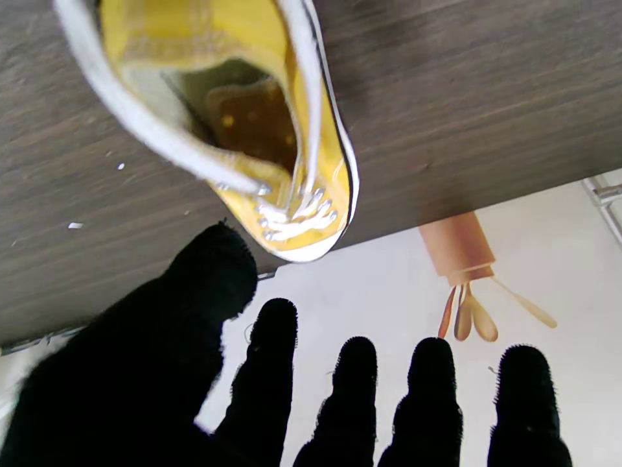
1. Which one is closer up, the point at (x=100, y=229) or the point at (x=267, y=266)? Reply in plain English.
The point at (x=100, y=229) is in front.
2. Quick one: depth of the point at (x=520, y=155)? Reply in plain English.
Roughly 31.6 centimeters.
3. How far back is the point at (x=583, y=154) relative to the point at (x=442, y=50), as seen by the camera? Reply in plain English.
Roughly 15.7 centimeters farther from the camera.
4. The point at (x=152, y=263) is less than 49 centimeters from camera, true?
yes
